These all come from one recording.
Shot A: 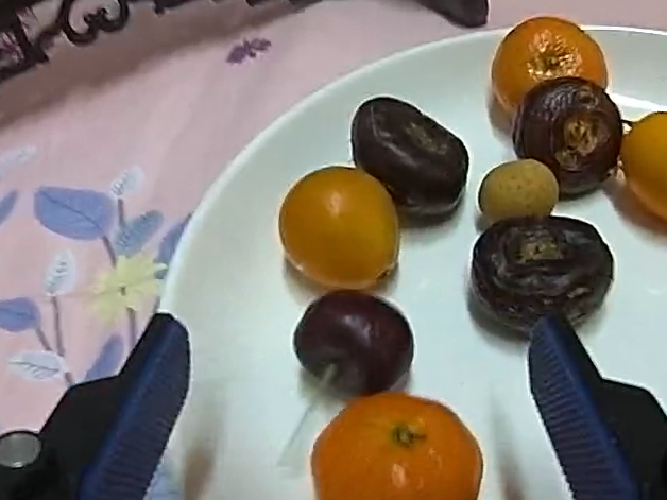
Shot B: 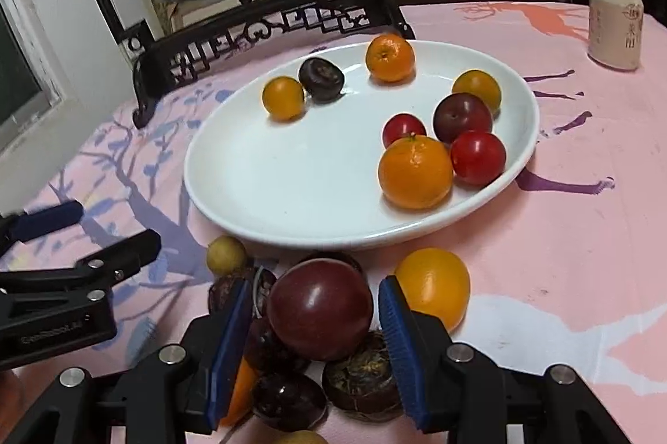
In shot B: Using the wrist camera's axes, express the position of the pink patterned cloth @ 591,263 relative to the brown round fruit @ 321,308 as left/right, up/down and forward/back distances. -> Right 5 in / up 0 in / forward 1 in
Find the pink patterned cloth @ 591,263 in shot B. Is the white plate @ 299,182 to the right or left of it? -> Left
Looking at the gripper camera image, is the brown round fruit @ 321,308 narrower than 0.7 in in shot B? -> No
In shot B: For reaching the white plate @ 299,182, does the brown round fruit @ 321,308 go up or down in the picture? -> Up
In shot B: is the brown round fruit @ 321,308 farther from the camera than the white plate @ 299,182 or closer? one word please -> Closer
